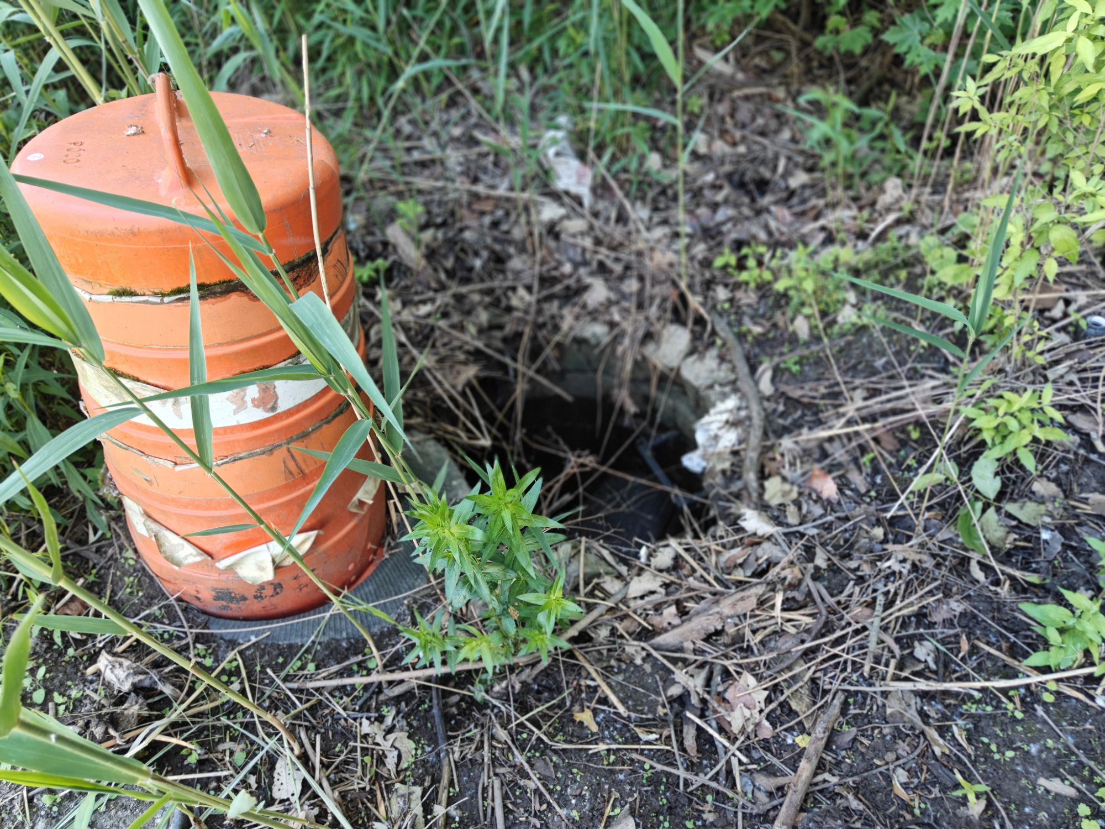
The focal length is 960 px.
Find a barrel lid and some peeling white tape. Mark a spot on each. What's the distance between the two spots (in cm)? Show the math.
Barrel lid: pixel (153, 177), depth ≈ 127.6 cm
Peeling white tape: pixel (221, 401), depth ≈ 138.2 cm
Gap across the image ≈ 30.2 cm
Depth gap = 138.2 − 127.6 = 10.6 cm
Distance = √(gap across the image² + depth gap²) = √(30.2² + 10.6²) = 32.0 cm
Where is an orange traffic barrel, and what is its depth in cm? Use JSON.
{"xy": [233, 345], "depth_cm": 136.0}
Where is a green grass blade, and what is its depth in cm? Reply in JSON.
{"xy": [141, 209], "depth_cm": 110.4}
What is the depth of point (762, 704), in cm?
153.6
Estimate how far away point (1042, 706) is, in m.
1.47
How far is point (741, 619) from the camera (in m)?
1.65
